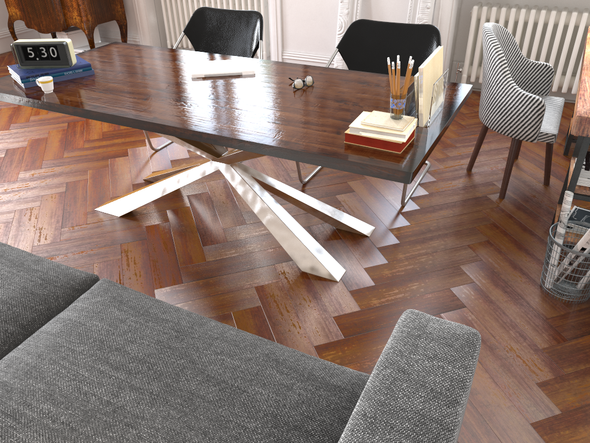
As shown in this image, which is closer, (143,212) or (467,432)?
(467,432)

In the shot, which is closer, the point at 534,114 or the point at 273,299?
the point at 273,299

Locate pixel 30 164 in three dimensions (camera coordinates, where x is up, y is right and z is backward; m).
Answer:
(0.47, -1.82, -3.51)

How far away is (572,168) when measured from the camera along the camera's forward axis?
2.42m

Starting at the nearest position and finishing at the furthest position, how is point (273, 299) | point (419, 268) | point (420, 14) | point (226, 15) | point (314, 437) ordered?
point (314, 437), point (273, 299), point (419, 268), point (226, 15), point (420, 14)

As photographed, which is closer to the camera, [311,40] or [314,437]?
[314,437]

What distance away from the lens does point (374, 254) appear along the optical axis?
2.56 meters

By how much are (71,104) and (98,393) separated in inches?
56.0

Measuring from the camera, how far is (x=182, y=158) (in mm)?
3547

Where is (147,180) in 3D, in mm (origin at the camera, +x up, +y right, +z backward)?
(332, -944, -3277)

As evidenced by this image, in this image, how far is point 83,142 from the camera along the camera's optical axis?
3.81 metres

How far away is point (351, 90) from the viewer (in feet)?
7.74

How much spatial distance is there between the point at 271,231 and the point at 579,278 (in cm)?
146

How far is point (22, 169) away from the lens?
3451 millimetres

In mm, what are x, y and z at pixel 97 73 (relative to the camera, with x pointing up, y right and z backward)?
(832, -1036, -2674)

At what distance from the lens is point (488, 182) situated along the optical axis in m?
3.17

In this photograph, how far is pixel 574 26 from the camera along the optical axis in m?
4.15

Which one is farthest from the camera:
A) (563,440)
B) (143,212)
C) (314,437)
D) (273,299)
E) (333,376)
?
(143,212)

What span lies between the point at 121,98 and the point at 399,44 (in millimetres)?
1664

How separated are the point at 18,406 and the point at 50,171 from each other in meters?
2.41

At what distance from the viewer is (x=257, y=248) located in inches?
103

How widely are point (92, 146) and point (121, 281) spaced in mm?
1713

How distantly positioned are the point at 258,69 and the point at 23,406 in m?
1.93
